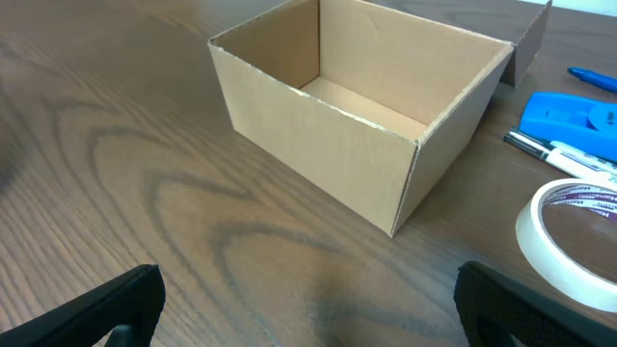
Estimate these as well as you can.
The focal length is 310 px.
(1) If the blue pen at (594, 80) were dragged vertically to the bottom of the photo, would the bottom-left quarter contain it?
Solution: no
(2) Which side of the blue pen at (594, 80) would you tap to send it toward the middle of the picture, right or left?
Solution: right
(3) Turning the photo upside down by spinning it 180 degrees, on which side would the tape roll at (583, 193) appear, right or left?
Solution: left
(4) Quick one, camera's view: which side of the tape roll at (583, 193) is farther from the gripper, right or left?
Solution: right
